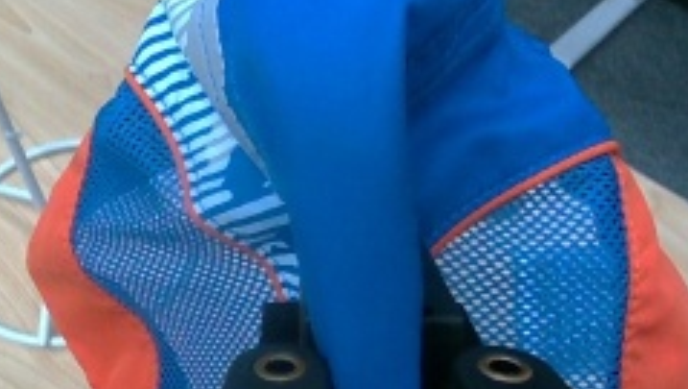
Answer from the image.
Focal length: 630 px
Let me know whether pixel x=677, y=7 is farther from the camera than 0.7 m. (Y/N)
Y
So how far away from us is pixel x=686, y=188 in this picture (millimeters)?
roughly 1277 mm
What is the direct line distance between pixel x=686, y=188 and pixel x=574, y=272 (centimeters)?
roughly 133 cm
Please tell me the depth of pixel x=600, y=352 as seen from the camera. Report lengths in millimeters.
roughly 103 mm
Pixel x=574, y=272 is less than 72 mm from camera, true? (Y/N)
N
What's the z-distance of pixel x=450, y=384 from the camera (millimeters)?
roughly 73 mm
